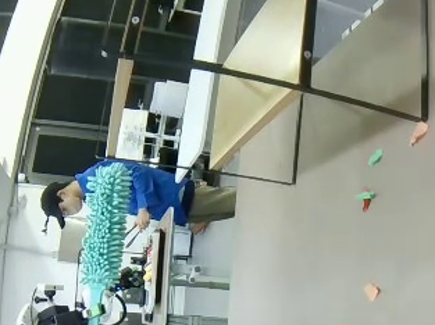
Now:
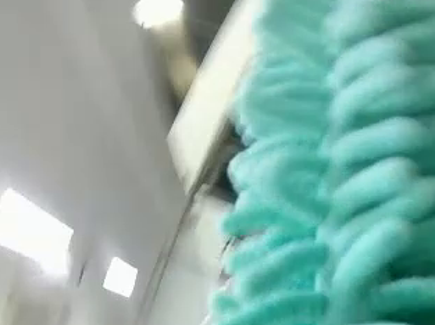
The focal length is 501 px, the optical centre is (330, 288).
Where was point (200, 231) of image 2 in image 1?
[30, 209]
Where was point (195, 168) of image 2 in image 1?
[13, 148]
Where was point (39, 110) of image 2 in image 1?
out of view
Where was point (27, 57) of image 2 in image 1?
out of view
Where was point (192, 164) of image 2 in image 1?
[10, 145]
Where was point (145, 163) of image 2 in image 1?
out of view
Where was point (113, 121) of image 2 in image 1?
out of view
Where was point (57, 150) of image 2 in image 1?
out of view
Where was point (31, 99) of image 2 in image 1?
out of view
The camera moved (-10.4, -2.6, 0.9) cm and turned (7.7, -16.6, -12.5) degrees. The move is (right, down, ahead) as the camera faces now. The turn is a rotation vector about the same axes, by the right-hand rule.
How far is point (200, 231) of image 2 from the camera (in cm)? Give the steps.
Same point in image 1: (30, 209)
Lens distortion: too large to triangulate
Estimated depth ≈ 518.9 cm
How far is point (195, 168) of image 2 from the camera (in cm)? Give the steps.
Same point in image 1: (13, 148)
Lens distortion: too large to triangulate
Estimated depth ≈ 506.8 cm
